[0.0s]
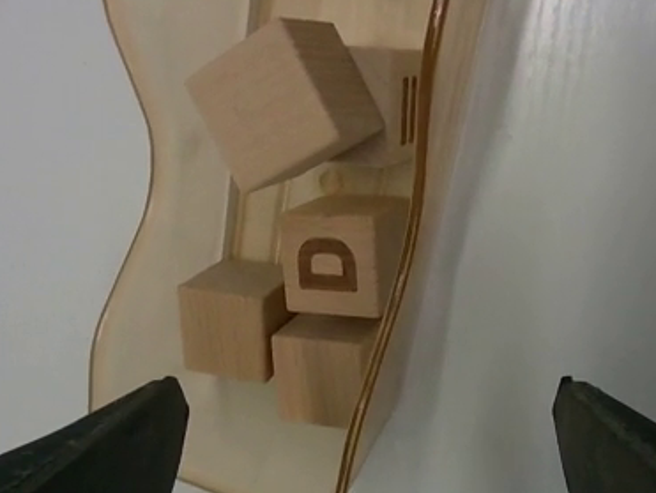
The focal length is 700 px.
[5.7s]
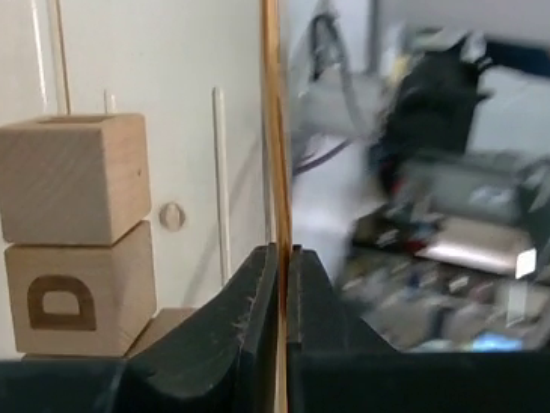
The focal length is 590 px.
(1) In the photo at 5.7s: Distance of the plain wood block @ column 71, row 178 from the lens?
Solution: It's about 150 mm away.
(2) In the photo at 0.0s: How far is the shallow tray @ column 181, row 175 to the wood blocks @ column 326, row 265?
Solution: They're about 75 mm apart.
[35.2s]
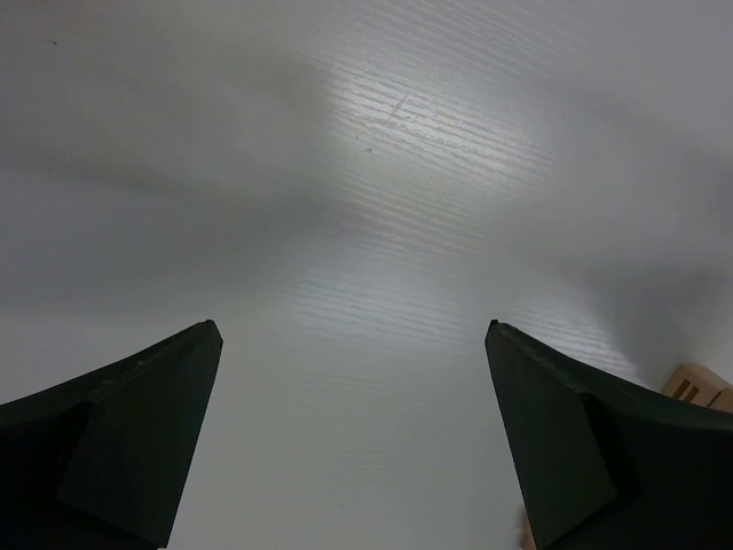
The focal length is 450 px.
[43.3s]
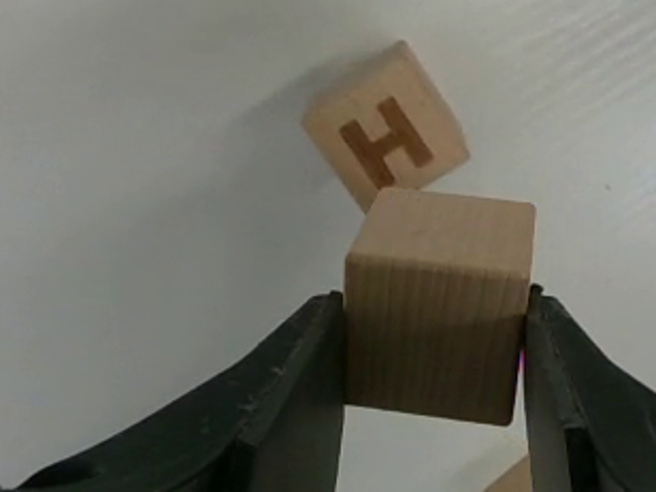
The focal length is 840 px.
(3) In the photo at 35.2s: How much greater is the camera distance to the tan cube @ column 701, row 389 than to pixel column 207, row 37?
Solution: 146 mm.
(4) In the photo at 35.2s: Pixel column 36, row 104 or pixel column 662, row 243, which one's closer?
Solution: The nearer one is pixel column 36, row 104.
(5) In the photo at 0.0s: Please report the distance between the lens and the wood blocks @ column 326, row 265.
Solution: It's about 200 mm away.
